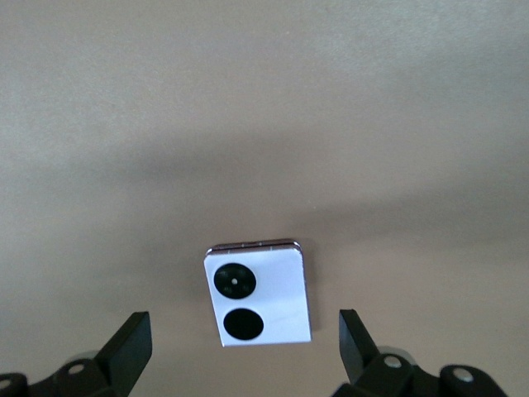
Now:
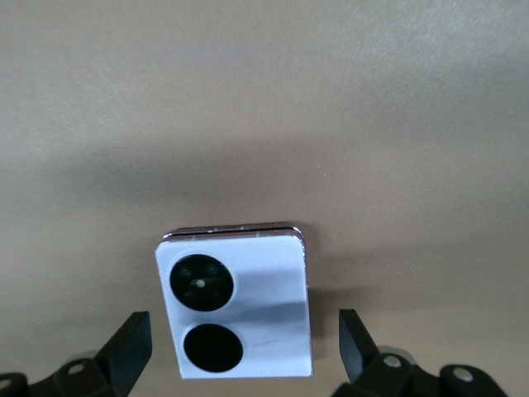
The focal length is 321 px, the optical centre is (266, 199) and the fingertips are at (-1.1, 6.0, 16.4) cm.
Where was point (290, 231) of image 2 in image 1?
[292, 246]
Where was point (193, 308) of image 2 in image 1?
[230, 297]
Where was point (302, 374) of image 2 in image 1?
[304, 340]
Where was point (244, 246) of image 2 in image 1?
[262, 256]
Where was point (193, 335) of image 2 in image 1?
[230, 315]
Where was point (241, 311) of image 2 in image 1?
[262, 299]
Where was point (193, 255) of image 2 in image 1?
[229, 264]
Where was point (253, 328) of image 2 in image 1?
[270, 310]
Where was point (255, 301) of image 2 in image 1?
[271, 292]
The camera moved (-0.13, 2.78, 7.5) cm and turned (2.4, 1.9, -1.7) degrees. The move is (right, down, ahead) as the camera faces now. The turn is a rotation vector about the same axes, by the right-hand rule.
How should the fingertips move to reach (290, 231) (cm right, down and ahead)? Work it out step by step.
In image 1: (292, 246)
Lens distortion: small
With the camera's turn undone = (292, 246) rotated by (-2.4, -1.9, 1.7) degrees = (280, 260)
Parallax in y = 260 - 231 = 29 px
Pixels from centre = 260 - 199 = 61 px
Depth = (focal length × move down - pixels from centre × move ahead) / parallax = (321 × 2.78 - 61 × 7.5) / 29 = (892.38 - 457.5) / 29 = 434.88 / 29 = 15.0 cm
Right of the camera = (x - centre x) × depth / focal length = (290 - 266) × 15.0 / 321 = 1.1 cm
Down from the camera = (y - centre y) × depth / focal length = (231 - 199) × 15.0 / 321 = 1.5 cm
From the fingertips = (right, down, depth) - fingertips = (1.1, 1.5, 15.0) - (-1.1, 6.0, 16.4) = (2.2, -4.5, -1.4) cm
Is that point where the fingertips would close? no
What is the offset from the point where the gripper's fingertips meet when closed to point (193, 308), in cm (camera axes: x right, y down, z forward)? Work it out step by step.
In image 1: (230, 297)
Lens distortion: small
With the camera's turn undone = (230, 297) rotated by (-2.4, -1.9, 1.7) degrees = (215, 311)
Parallax in x = 215 - 193 = 22 px
Pixels from centre = 215 - 266 = -51 px
Depth = (focal length × move right - pixels from centre × move ahead) / parallax = (321 × (-0.13) - (-51) × 7.5) / 22 = (-41.73 - (-382.5)) / 22 = 340.77 / 22 = 15.5 cm
Right of the camera = (x - centre x) × depth / focal length = (193 - 266) × 15.5 / 321 = -3.5 cm
Down from the camera = (y - centre y) × depth / focal length = (308 - 199) × 15.5 / 321 = 5.3 cm
From the fingertips = (right, down, depth) - fingertips = (-3.5, 5.3, 15.5) - (-1.1, 6.0, 16.4) = (-2.4, -0.7, -0.9) cm
Is that point where the fingertips would close? maybe
